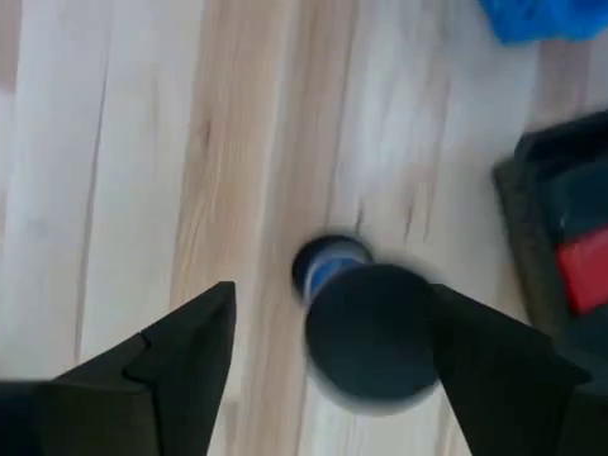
pixel [352, 321] distance from viewpoint - 12.1 centimeters
depth margin pixel [171, 32] over pixel [476, 371] - 12.2 centimeters
depth reading for pixel [409, 253] - 22.3 centimeters
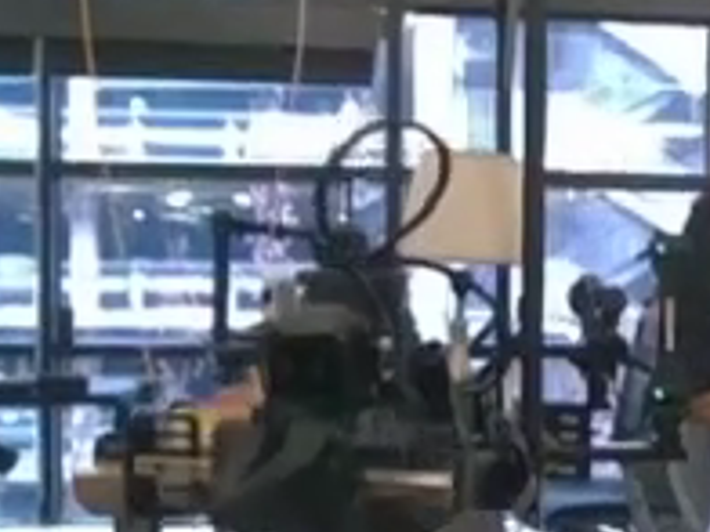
pixel [124, 59] distance from viewpoint - 478.8 centimeters
depth margin pixel [56, 309] over pixel [327, 374] - 419.3 centimeters
depth reading for pixel [16, 142] - 483.3 centimeters
